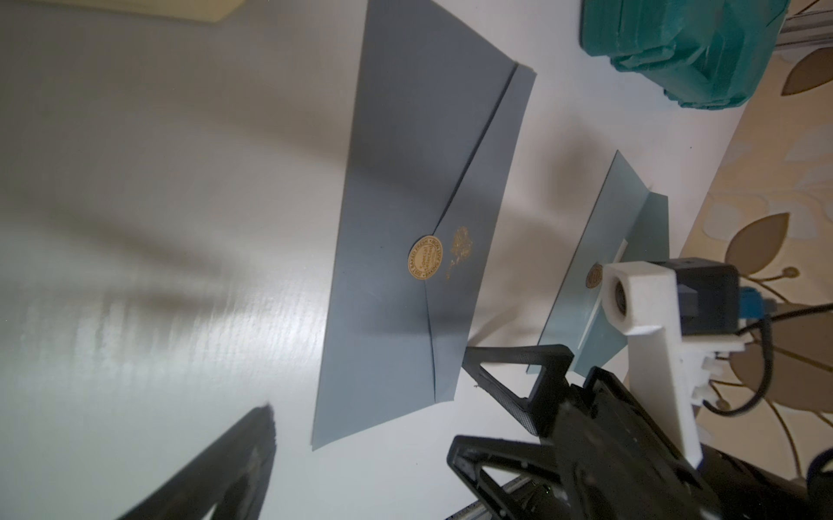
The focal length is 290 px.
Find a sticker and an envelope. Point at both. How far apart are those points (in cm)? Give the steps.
Sticker: pixel (425, 258), depth ≈ 17.3 cm
Envelope: pixel (420, 225), depth ≈ 16.3 cm
Difference across the image ≈ 1.8 cm
Depth difference = 17.3 - 16.3 = 1.0 cm
Straight-line distance = √(difference across the image² + depth difference²) = √(1.8² + 1.0²) = 2.1 cm
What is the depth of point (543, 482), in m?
0.145
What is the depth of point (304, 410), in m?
0.156
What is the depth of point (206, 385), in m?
0.124
